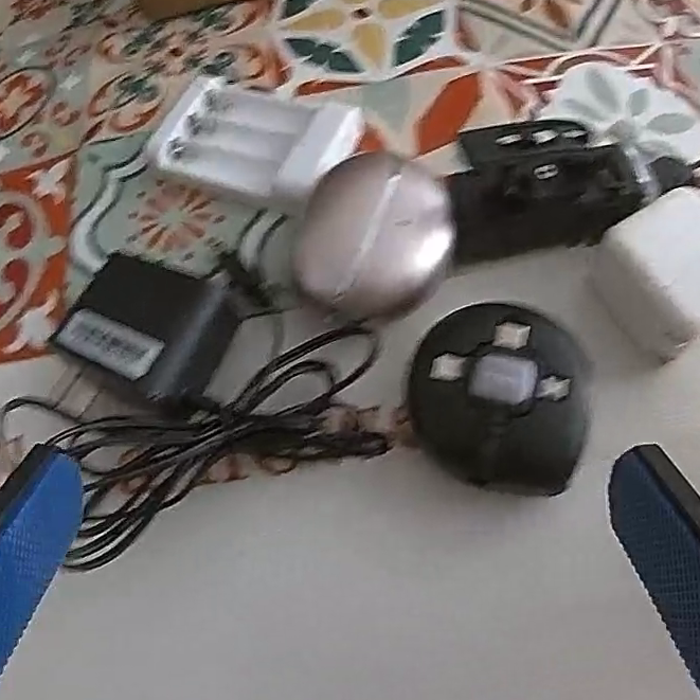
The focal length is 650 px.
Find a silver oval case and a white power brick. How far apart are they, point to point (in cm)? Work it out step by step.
Silver oval case: pixel (380, 237), depth ≈ 20.0 cm
White power brick: pixel (677, 274), depth ≈ 18.1 cm
Difference in the image plane ≈ 9.1 cm
Depth difference = 20.0 − 18.1 = 1.9 cm
Straight-line distance = √(difference in the image plane² + depth difference²) = √(9.1² + 1.9²) = 9.3 cm
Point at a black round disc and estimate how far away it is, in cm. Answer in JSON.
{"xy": [499, 396], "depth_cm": 17.2}
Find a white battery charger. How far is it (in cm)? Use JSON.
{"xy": [248, 144], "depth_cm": 25.4}
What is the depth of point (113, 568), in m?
0.18
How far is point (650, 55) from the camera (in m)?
0.27
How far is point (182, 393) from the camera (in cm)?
18.5
